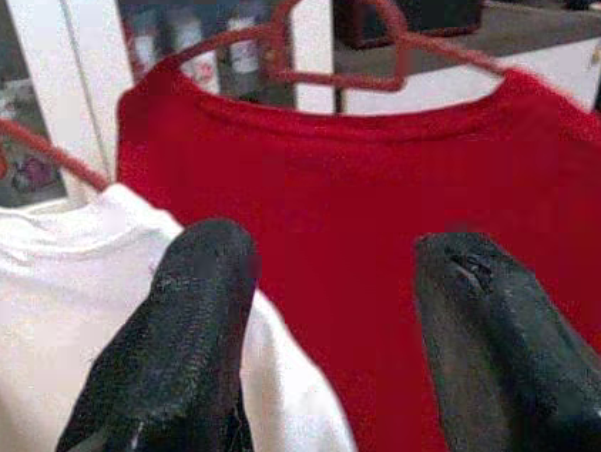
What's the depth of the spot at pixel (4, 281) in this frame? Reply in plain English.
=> I'd say 0.307 m.
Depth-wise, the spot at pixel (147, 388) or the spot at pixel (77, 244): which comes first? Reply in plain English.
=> I'd say the spot at pixel (147, 388).
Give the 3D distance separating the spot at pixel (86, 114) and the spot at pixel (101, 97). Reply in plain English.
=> My estimate is 0.033 m.
